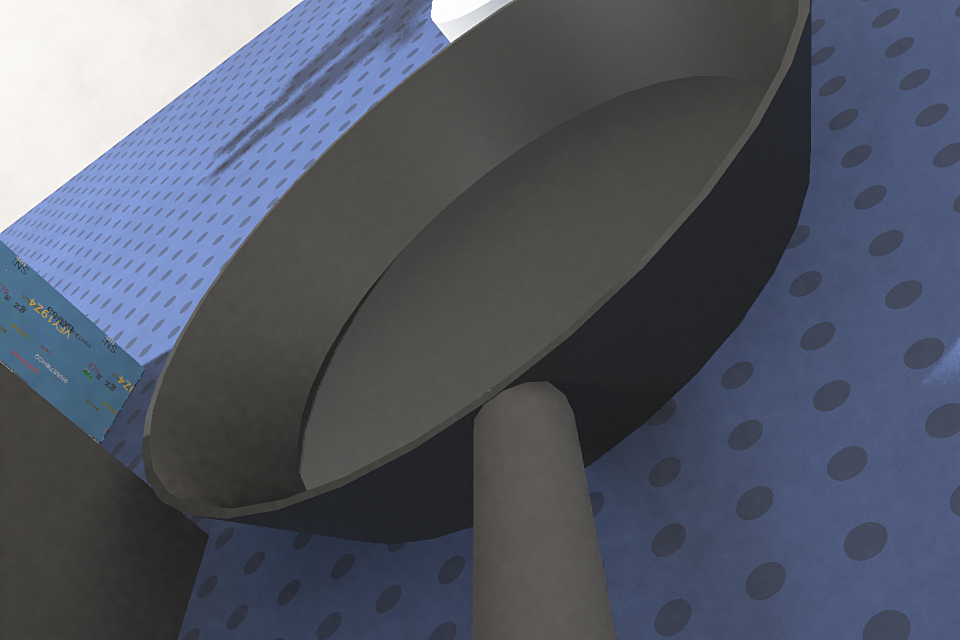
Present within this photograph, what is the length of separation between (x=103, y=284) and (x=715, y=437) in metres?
0.557

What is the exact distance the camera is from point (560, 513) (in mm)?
197

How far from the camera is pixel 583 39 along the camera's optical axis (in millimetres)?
425

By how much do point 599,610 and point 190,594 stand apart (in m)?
0.230

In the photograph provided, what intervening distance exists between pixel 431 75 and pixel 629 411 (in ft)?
0.709

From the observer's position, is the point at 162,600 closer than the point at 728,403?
No

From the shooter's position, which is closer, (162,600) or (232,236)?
(162,600)

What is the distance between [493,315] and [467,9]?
20.6 centimetres

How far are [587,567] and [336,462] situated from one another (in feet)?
0.619

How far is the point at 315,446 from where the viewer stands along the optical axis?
1.249ft

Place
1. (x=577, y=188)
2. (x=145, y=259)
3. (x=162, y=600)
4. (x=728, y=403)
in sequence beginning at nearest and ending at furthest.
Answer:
(x=728, y=403), (x=162, y=600), (x=577, y=188), (x=145, y=259)

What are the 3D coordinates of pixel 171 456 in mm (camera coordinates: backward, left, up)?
(-353, 92, -41)

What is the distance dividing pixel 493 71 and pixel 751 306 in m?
0.189

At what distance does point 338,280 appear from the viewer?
44.3 cm

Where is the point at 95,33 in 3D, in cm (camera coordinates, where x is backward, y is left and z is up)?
(-103.0, 33.4, 24.9)

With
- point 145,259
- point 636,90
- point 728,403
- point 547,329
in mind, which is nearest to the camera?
point 728,403

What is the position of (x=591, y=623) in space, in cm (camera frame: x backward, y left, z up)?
(-17.0, -1.6, -4.3)

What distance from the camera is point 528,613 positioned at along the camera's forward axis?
169 mm

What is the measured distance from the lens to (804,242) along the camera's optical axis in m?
0.295

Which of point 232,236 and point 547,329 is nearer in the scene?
point 547,329

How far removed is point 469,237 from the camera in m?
0.419

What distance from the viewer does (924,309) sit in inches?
9.88

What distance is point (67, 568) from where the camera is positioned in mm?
337
